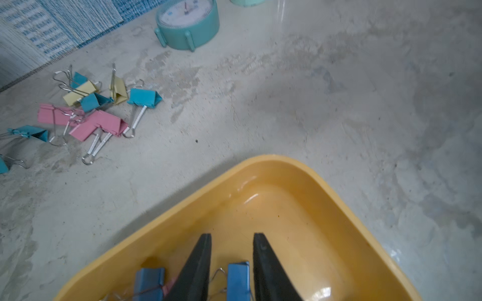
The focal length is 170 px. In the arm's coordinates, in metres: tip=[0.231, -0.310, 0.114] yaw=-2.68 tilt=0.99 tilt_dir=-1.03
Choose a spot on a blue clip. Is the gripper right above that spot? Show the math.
Blue clip: at (238, 280)
Going straight down, the gripper lands at: (244, 243)
Gap right in the picture ≈ -0.004 m
Gap up in the picture ≈ -0.025 m
Picture right, in the arm's axes = (cos(yaw), sin(yaw)) = (cos(-2.68), sin(-2.68)) = (-0.895, -0.445)
Picture up, in the arm's axes = (-sin(yaw), cos(yaw)) = (0.445, -0.895)
Move = gap right * picture right + gap up * picture up = -0.004 * (-0.895, -0.445) + (-0.025) * (0.445, -0.895) = (-0.008, 0.024) m
Goal = tip + move = (0.231, -0.310) + (-0.008, 0.024) = (0.223, -0.286) m
Distance to move = sqrt((-0.008)^2 + 0.024^2) = 0.025 m
Lined up (within 0.02 m)? 0.025 >= 0.02, so no
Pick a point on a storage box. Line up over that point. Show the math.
Storage box: at (274, 158)
Going straight down, the gripper lands at: (244, 243)
Gap right in the picture ≈ 0.032 m
Gap up in the picture ≈ 0.057 m
Picture right, in the arm's axes = (cos(yaw), sin(yaw)) = (cos(-2.68), sin(-2.68)) = (-0.895, -0.445)
Picture up, in the arm's axes = (-sin(yaw), cos(yaw)) = (0.445, -0.895)
Move = gap right * picture right + gap up * picture up = 0.032 * (-0.895, -0.445) + 0.057 * (0.445, -0.895) = (-0.003, -0.065) m
Goal = tip + move = (0.231, -0.310) + (-0.003, -0.065) = (0.228, -0.375) m
Distance to move = sqrt((-0.003)^2 + (-0.065)^2) = 0.065 m
Lined up before the move (within 0.02 m)? 0.065 >= 0.02, so no
